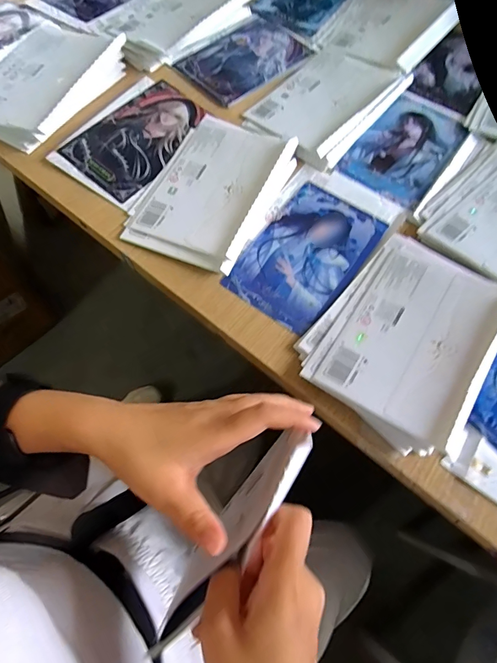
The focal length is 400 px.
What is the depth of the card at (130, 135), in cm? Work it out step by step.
Edges: (87, 178), (188, 98)
Actual span ≈ 15.5 cm
Apparent span = sqrt((188 - 87)^2 + (178 - 98)^2) = 129 px
Distance from the camera = focal length * actual span / apparent span = 400 * 15.5 / 129 = 48.1 cm
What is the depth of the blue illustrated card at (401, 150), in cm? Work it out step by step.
Edges: (434, 109), (372, 190)
Actual span ≈ 12.7 cm
Apparent span = sqrt((434 - 372)^2 + (190 - 109)^2) = 102 px
Distance from the camera = focal length * actual span / apparent span = 400 * 12.7 / 102 = 49.8 cm
